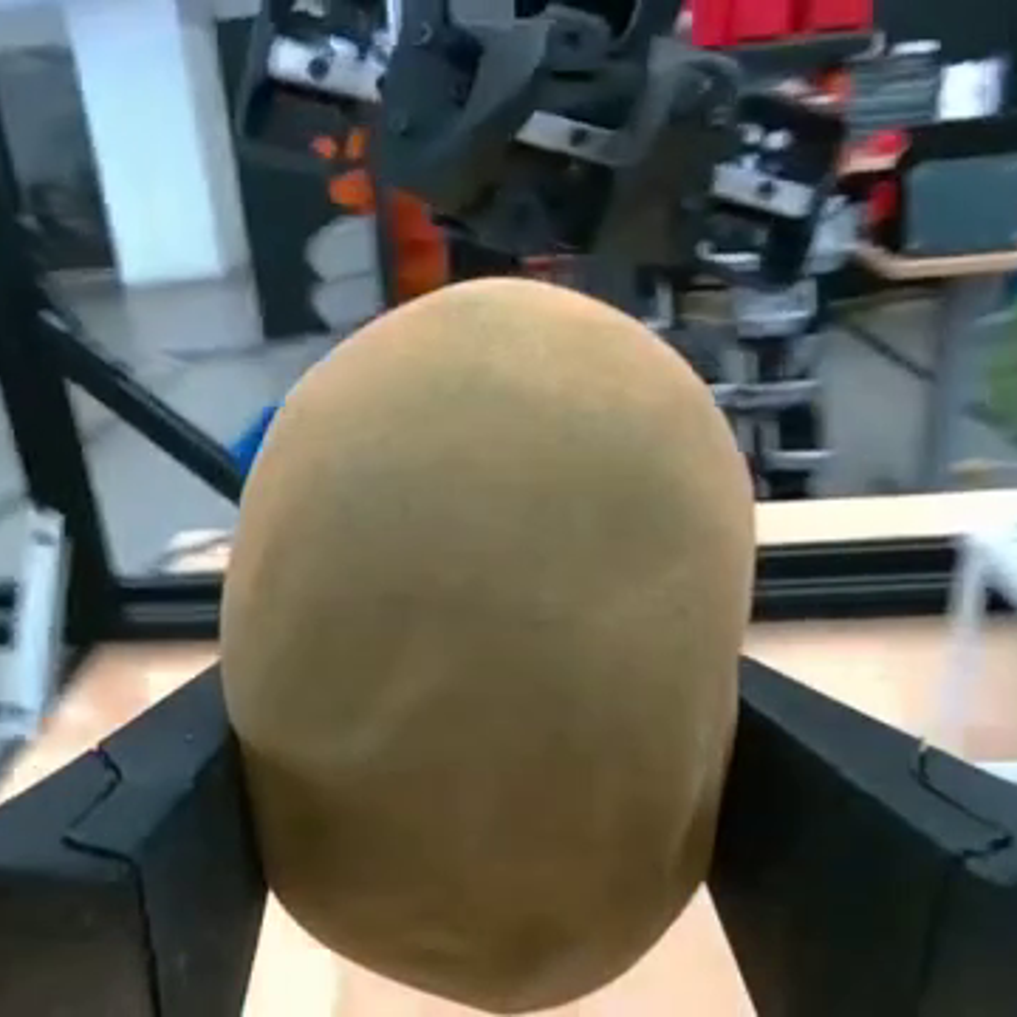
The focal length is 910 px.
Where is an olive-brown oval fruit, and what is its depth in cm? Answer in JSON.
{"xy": [492, 591], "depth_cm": 6.7}
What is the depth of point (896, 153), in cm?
194.9
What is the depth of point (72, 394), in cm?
59.7
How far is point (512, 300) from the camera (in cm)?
7.0
